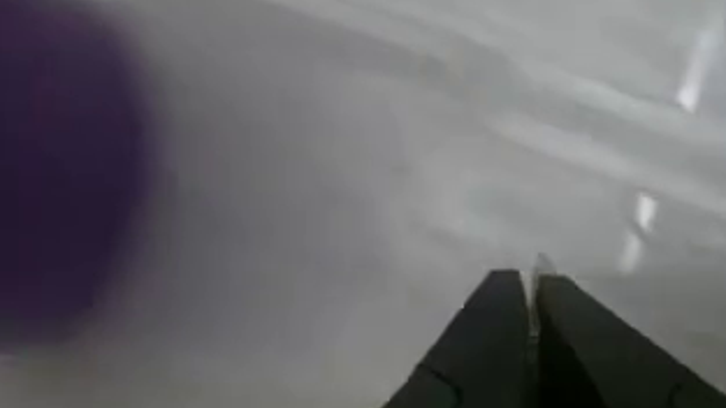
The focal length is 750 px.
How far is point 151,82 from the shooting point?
216 mm

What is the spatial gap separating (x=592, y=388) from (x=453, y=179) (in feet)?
0.319

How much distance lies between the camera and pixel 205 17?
20.7 cm

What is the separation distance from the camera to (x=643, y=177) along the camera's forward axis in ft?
0.474

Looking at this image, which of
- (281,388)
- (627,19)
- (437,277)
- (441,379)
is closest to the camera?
(441,379)

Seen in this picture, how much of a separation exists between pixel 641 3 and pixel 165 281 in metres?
0.139

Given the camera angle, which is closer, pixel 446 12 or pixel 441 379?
pixel 441 379

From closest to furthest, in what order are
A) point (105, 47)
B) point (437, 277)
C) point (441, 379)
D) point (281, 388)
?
point (441, 379), point (437, 277), point (281, 388), point (105, 47)

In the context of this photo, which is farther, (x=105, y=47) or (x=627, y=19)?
(x=105, y=47)

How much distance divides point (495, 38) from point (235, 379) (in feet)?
0.345

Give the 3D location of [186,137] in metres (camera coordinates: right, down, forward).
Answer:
(-0.046, -0.018, 0.209)

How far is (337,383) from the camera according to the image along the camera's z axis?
0.590 feet

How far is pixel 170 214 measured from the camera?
210mm

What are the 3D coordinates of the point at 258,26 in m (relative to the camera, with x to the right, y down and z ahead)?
(-0.026, -0.045, 0.197)

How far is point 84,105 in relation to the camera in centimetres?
20.4

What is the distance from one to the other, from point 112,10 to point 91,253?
0.070 meters

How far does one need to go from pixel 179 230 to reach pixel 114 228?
20 millimetres

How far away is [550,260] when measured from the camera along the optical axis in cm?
15.4

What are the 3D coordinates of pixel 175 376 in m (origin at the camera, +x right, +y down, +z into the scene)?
(-0.048, 0.045, 0.206)

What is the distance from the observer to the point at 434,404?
6.7cm

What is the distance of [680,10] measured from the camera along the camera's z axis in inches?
5.58

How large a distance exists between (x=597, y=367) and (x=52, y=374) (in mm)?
194

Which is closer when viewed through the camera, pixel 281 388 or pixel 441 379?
pixel 441 379
